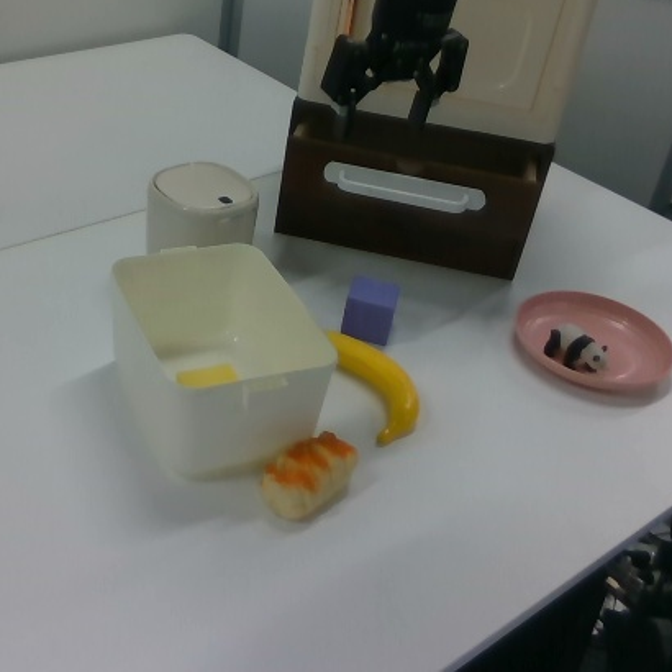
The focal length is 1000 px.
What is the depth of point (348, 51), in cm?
95.3
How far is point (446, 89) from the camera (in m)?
1.034
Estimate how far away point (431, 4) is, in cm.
92.2
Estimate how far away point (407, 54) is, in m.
0.982
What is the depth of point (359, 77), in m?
0.989
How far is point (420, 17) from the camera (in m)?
0.930
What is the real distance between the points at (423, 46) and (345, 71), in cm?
8.8
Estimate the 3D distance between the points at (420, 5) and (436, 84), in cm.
11.8
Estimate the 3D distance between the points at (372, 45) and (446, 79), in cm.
11.3
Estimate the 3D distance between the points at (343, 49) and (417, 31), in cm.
7.1
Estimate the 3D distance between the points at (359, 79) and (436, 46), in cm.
8.4
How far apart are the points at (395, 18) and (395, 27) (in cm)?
0.8
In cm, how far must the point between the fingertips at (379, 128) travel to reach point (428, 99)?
5.8
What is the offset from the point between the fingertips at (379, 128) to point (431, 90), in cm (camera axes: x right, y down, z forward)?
5.0, -3.5, -2.1
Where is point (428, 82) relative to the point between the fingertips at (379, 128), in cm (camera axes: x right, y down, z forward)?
4.3, -4.1, -3.6
